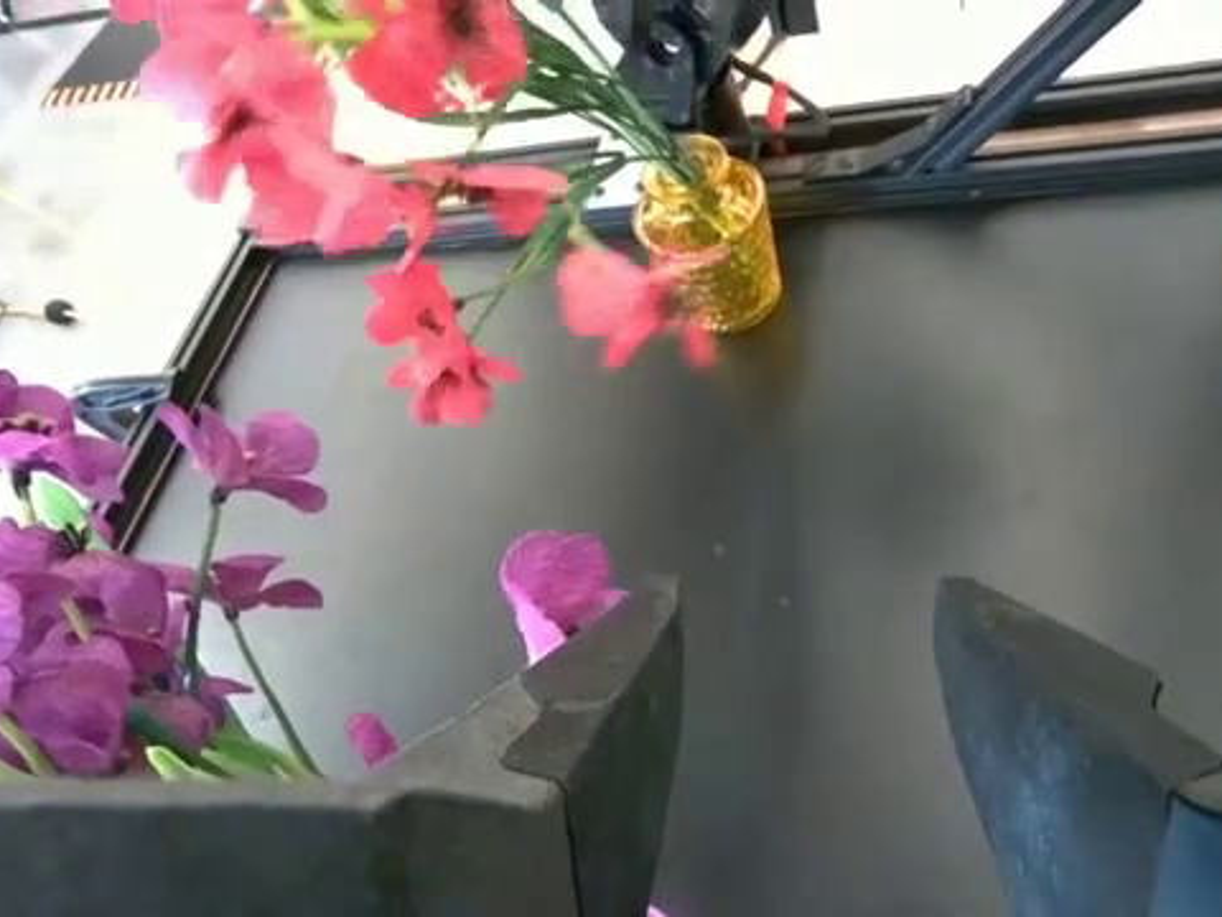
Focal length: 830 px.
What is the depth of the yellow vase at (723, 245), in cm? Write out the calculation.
True size ≈ 9.0 cm
Edge pixels: (684, 183), (768, 314)
Apparent size = √((768 - 684)² + (314 - 183)²) = 156 px
Depth = focal length · true size / apparent size = 830 · 9.0 / 156 = 47.9 cm
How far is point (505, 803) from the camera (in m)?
0.048
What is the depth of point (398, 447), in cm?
51.1
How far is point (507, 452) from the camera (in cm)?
48.5
